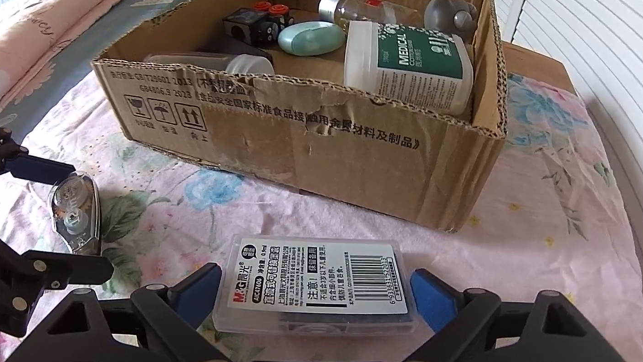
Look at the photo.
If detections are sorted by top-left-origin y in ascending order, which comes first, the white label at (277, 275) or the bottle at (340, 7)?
The bottle.
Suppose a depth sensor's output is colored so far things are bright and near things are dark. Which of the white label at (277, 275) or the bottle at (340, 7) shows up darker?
The white label.
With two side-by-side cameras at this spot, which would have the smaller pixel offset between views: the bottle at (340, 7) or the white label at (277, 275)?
The bottle.
